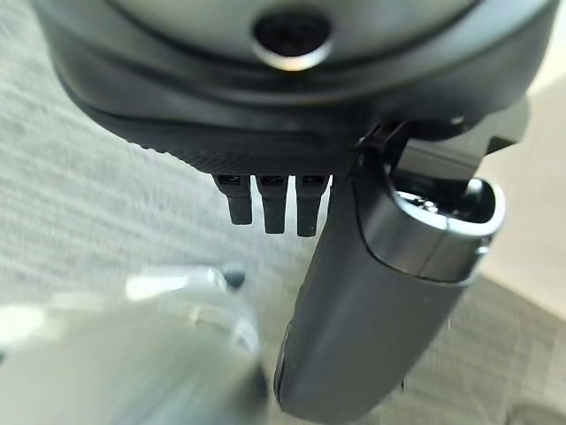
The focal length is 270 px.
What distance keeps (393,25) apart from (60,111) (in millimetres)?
744

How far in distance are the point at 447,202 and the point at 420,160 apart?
15 millimetres

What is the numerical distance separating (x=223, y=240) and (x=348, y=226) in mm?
577

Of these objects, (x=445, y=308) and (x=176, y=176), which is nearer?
(x=445, y=308)

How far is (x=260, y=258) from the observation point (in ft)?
2.101

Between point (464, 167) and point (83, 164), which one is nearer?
point (464, 167)

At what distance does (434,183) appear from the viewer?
67 mm

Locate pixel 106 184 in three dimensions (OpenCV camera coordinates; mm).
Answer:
(-405, -84, 563)

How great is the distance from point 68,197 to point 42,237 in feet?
0.302

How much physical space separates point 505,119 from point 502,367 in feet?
3.518

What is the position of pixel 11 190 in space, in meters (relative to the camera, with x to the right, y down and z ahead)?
(-0.568, -0.067, 0.517)

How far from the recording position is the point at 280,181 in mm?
128

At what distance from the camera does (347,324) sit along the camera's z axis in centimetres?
8.3

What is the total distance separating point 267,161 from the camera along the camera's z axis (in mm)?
88

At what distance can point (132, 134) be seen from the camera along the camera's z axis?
0.056 metres

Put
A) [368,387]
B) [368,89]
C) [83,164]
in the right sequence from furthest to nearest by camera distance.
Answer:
[83,164] > [368,387] > [368,89]

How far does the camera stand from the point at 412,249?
2.54 inches

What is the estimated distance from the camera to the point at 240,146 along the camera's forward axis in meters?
0.061

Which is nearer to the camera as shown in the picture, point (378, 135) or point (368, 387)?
point (378, 135)

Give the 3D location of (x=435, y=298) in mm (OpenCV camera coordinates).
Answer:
(36, 20, 70)

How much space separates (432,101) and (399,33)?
14 mm

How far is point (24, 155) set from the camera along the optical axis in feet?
1.724

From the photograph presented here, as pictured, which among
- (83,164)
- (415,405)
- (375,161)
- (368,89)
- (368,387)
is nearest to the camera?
(368,89)
